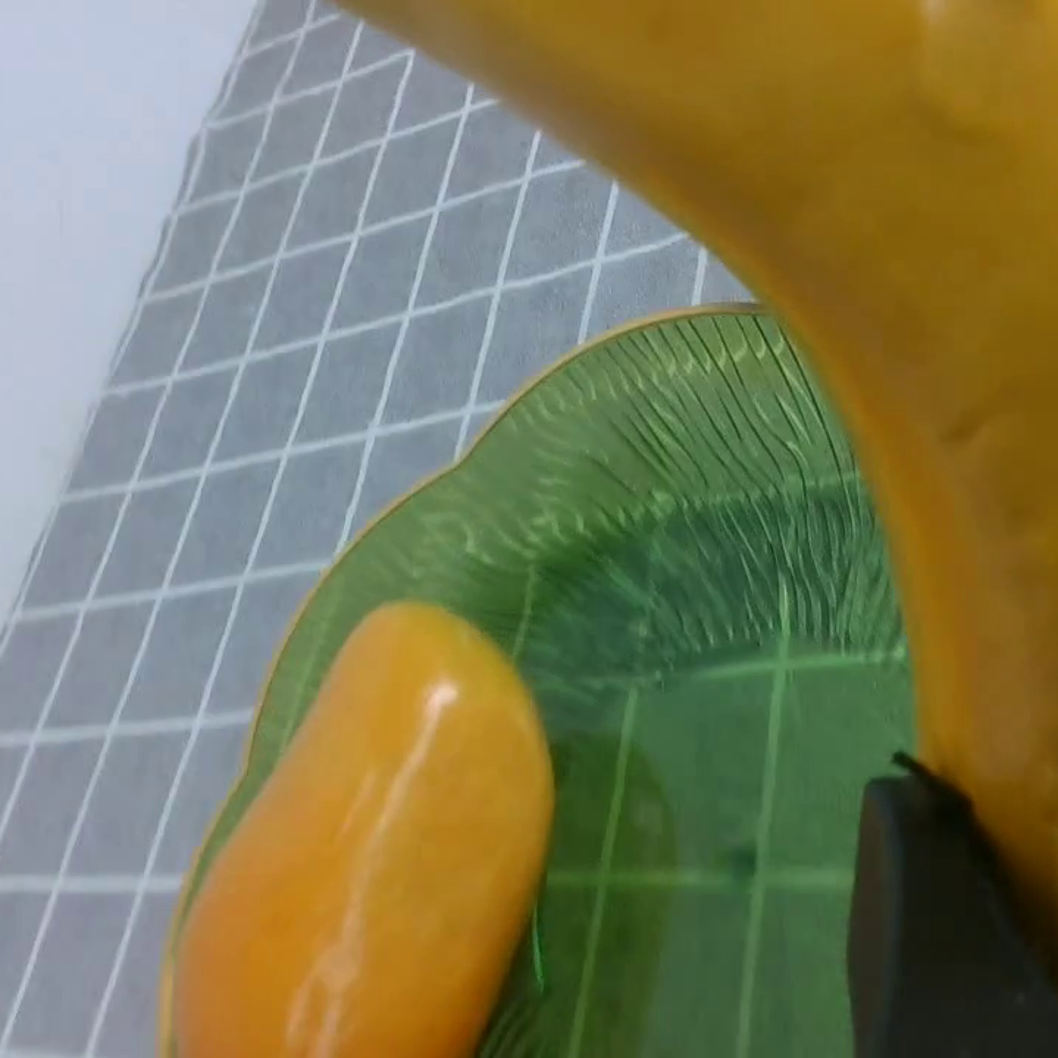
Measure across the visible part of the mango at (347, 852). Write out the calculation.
True size ≈ 6.8 cm
Opposite edges: (249, 806), (520, 934)
Size in the image = √((520 - 249)² + (934 - 806)²) = 300 px
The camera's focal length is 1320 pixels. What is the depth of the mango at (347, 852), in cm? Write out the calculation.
Depth = focal length · true size / size in the image = 1320 · 6.8 / 300 = 29.9 cm
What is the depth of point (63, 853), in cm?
42.5
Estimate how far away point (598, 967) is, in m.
0.300
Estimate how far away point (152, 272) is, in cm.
61.2
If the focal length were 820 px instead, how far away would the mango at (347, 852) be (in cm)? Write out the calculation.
Depth = focal length · true size / size in the image = 820 · 6.8 / 300 = 18.6 cm
